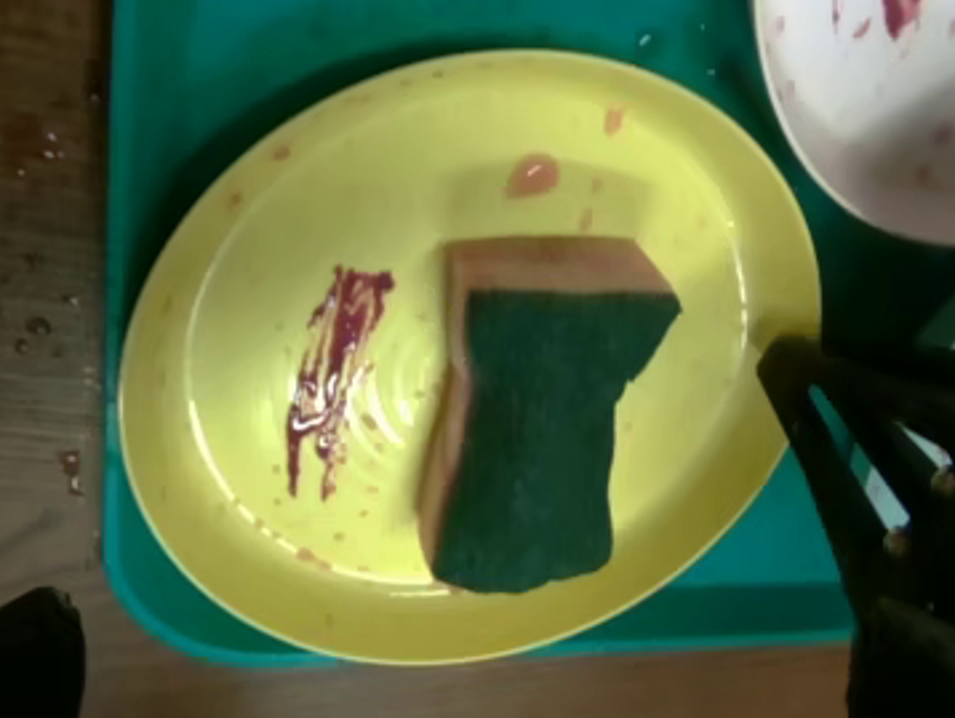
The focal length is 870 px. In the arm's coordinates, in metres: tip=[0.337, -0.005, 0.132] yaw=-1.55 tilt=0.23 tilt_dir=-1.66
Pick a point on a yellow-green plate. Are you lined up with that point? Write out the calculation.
Yellow-green plate: pixel (372, 180)
Where the gripper would land: (339, 218)
Gap right in the picture ≈ 0.008 m
Gap up in the picture ≈ 0.010 m
Picture right, in the arm's axes = (cos(yaw), sin(yaw)) = (cos(-1.55), sin(-1.55)) = (0.021, -1.000)
Picture up, in the arm's axes = (-sin(yaw), cos(yaw)) = (1.000, 0.021)
Move = gap right * picture right + gap up * picture up = 0.008 * (0.021, -1.000) + 0.010 * (1.000, 0.021) = (0.010, -0.008) m
Goal = tip + move = (0.337, -0.005) + (0.010, -0.008) = (0.347, -0.013) m
Distance to move = sqrt(0.010^2 + (-0.008)^2) = 0.013 m
Lined up (within 0.02 m)? 0.013 < 0.02, so yes
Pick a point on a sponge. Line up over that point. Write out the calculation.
Sponge: pixel (561, 302)
Where the gripper would land: (339, 218)
Gap right in the picture ≈ 0.049 m
Gap up in the picture ≈ -0.015 m
Picture right, in the arm's axes = (cos(yaw), sin(yaw)) = (cos(-1.55), sin(-1.55)) = (0.021, -1.000)
Picture up, in the arm's axes = (-sin(yaw), cos(yaw)) = (1.000, 0.021)
Move = gap right * picture right + gap up * picture up = 0.049 * (0.021, -1.000) + (-0.015) * (1.000, 0.021) = (-0.014, -0.049) m
Goal = tip + move = (0.337, -0.005) + (-0.014, -0.049) = (0.323, -0.054) m
Distance to move = sqrt((-0.014)^2 + (-0.049)^2) = 0.051 m
Lined up before the move (within 0.02 m)? 0.051 >= 0.02, so no
